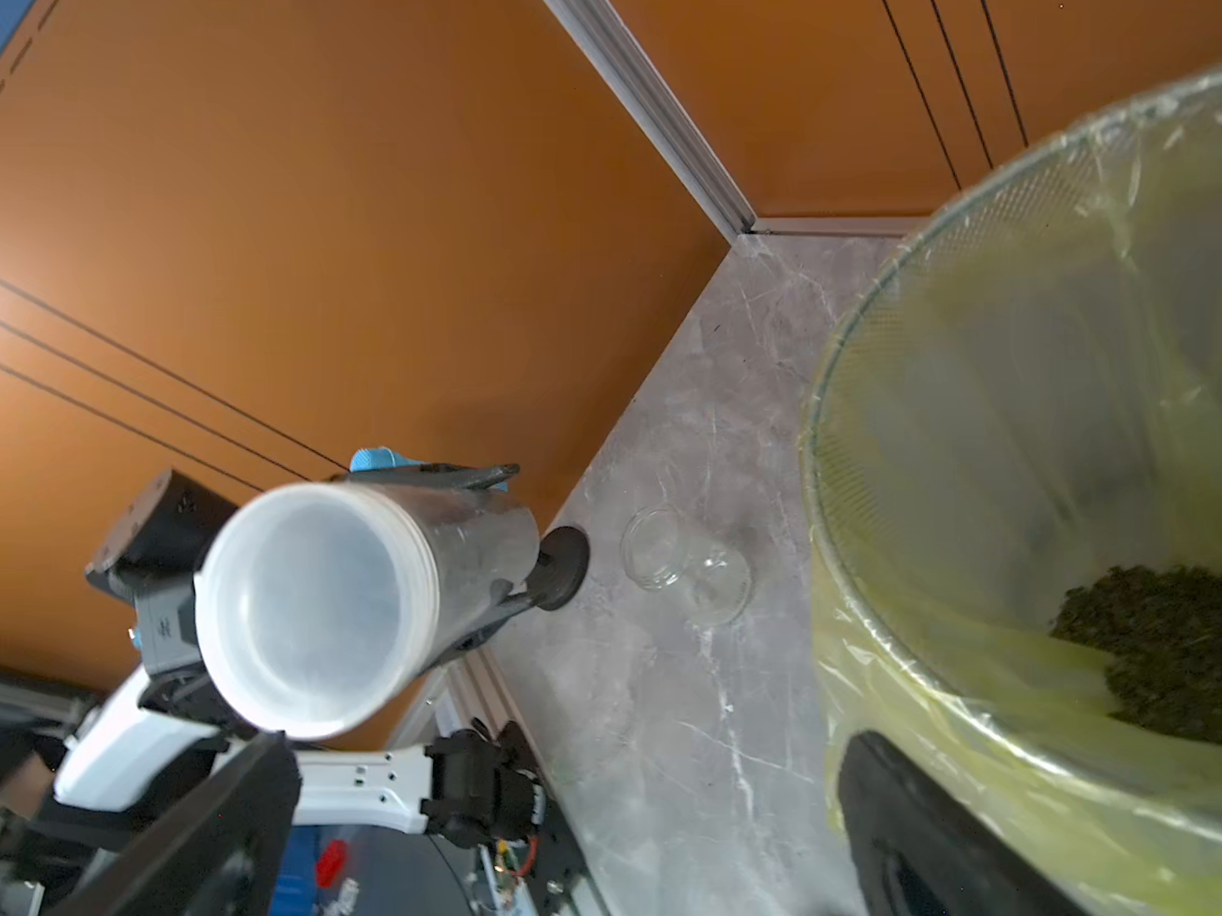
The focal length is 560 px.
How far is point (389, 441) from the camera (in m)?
0.767
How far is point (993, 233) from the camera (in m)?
0.275
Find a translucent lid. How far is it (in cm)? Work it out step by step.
Position in the image: (314, 582)
Edge pixels: (196, 613), (437, 608)
Apparent span = √((437 - 196)² + (613 - 608)²) = 241 px
Actual span ≈ 5.3 cm
Distance from the camera = focal length · actual span / apparent span = 560 · 5.3 / 241 = 12.3 cm
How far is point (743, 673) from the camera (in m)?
0.538
